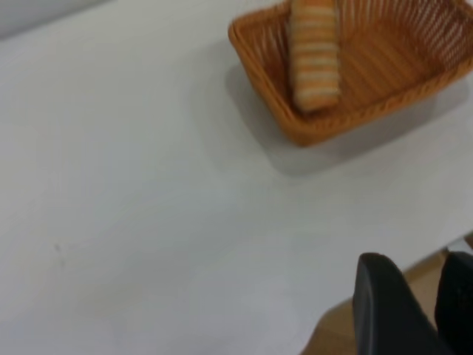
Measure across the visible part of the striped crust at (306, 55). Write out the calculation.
Physical span ≈ 5.6 cm
Edge pixels: (290, 56), (337, 55)
Apparent span = √((337 - 290)² + (56 - 55)²) = 47 px
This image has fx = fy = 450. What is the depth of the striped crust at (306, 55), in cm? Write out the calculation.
Distance from the camera = focal length × physical span / apparent span = 450 × 5.6 / 47 = 53.6 cm
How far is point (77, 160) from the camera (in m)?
0.565
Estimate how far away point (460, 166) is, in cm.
55.4
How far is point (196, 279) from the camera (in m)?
0.491
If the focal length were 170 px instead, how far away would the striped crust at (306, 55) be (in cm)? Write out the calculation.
Distance from the camera = focal length × physical span / apparent span = 170 × 5.6 / 47 = 20.3 cm
